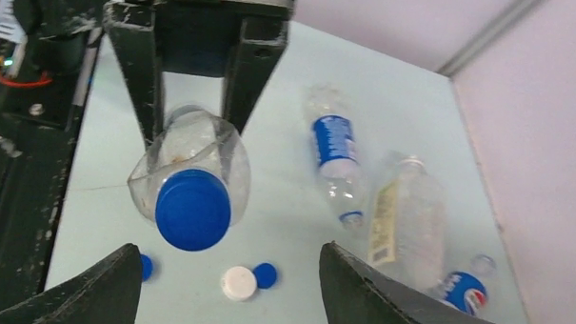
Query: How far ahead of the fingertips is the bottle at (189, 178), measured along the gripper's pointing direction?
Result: 2.7 centimeters.
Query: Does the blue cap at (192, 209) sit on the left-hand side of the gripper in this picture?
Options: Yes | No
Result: Yes
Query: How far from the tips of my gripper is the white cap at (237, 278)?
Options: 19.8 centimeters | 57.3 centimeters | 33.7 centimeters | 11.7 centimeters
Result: 33.7 centimeters
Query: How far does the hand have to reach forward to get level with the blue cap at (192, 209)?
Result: 1.6 centimeters.
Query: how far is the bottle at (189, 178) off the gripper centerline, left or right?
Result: 1.5 centimeters to the left.
